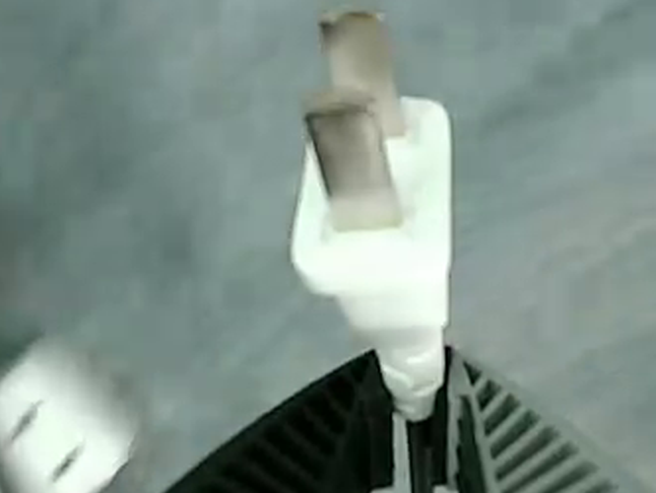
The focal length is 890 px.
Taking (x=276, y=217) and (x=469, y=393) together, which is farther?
(x=276, y=217)

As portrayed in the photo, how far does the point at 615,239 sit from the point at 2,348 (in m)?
0.131

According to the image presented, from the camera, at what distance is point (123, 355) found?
0.198 meters

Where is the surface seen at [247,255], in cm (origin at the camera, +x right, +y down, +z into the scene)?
(-1.6, 0.2, 18.3)

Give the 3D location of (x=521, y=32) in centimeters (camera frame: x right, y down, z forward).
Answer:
(3.4, -3.8, 15.5)

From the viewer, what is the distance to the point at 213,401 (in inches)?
7.90

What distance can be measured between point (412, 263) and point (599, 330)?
0.104 metres

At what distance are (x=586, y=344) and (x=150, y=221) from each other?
0.301 feet

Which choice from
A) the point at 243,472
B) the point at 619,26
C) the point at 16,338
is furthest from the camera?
the point at 16,338

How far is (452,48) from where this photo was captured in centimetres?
15.8

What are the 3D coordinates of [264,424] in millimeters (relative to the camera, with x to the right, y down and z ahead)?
(-8, 22, 112)

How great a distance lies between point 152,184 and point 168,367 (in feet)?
0.141

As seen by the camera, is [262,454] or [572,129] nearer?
[262,454]

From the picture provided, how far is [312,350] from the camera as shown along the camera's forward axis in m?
0.191

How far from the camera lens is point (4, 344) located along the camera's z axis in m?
0.202

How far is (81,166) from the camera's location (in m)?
0.179

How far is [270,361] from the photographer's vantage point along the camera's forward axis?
194mm

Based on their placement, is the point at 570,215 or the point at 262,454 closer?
the point at 262,454

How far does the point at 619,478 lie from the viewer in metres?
0.098

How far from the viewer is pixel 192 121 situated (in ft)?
0.561

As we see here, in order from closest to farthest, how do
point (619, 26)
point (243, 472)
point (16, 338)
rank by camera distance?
point (243, 472), point (619, 26), point (16, 338)

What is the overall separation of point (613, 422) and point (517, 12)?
0.093 meters
